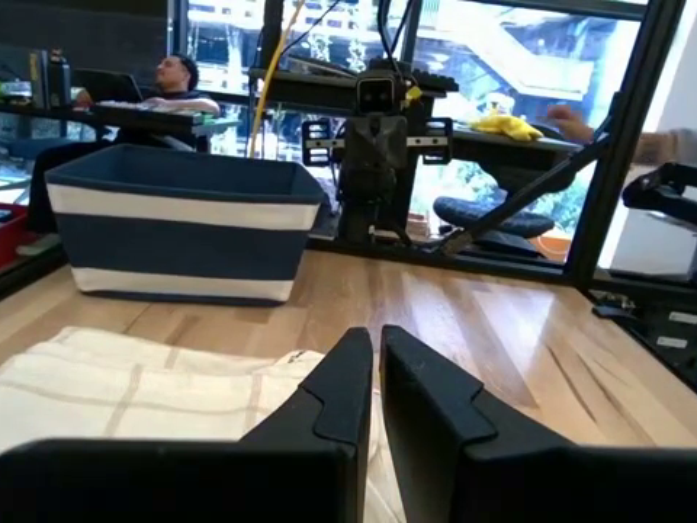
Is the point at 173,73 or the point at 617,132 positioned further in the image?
the point at 173,73

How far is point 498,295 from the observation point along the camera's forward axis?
0.701m

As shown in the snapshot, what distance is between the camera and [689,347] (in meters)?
0.831

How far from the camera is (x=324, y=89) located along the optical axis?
111.6 cm

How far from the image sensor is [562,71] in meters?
3.310

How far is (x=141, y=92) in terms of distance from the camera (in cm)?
276.1

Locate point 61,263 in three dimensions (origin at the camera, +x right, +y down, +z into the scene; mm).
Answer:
(-347, 3, 544)

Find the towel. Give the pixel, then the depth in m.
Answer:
[128, 392], 0.335 m

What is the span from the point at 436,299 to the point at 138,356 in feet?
1.303

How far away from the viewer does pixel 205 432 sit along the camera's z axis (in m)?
0.317

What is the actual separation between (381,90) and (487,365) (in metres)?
0.354

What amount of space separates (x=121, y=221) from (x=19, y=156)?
11.921 ft

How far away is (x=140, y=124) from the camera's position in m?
2.282

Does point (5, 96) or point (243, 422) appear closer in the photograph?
point (243, 422)

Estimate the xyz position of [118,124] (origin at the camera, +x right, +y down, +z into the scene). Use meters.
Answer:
(-1.140, -0.678, 2.253)

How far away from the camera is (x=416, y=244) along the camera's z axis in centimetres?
81.9

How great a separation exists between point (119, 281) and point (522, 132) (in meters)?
0.980
